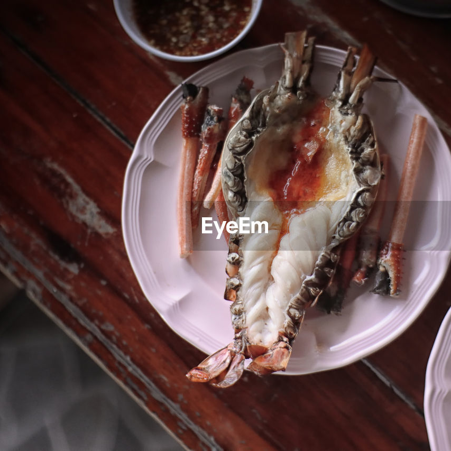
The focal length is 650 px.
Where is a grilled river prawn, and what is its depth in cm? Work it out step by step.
Pixel: (298, 205)
Edges: (236, 381), (349, 48)
Span in the image = sqrt((349 - 236)^2 + (381 - 48)^2) = 352 px
Actual span ≈ 22.8 cm
Depth = focal length * actual span / span in the image = 650 * 22.8 / 352 = 42.1 cm
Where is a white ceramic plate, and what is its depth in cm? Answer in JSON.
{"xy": [206, 264], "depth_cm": 44.6}
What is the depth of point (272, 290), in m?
0.420
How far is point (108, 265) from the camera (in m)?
0.466
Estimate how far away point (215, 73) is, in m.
0.437
